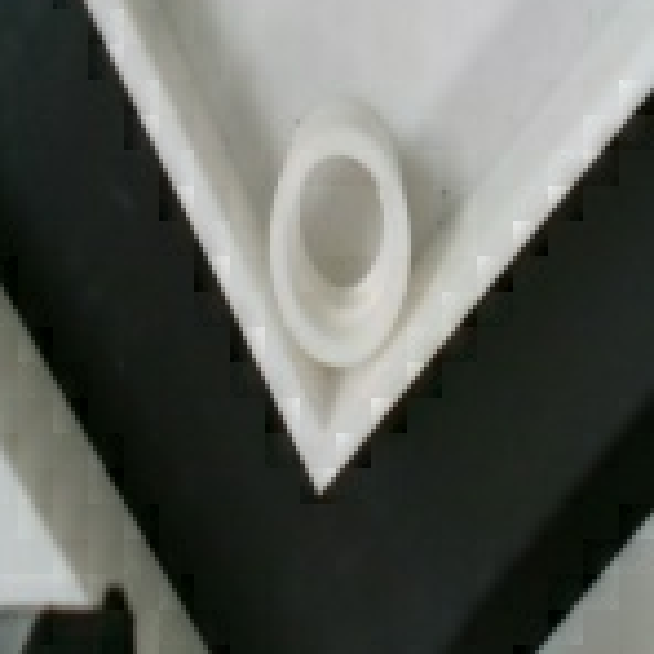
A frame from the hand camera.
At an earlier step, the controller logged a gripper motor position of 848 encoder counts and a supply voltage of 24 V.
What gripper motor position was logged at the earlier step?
The logged gripper motor position was 848 encoder counts.
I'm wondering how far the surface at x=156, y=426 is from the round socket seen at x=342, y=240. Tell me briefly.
About 62 mm apart.
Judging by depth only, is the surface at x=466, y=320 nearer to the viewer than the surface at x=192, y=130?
No
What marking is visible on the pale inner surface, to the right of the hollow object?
There is a tiny dark speck on the surface.
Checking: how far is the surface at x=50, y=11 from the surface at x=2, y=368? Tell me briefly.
Somewhere around 53 mm.
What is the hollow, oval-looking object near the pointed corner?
A white ring or short tube.
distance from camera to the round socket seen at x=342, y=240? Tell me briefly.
Somewhere near 186 mm.
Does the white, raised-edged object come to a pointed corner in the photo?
Yes, its edges meet at a pointed corner.
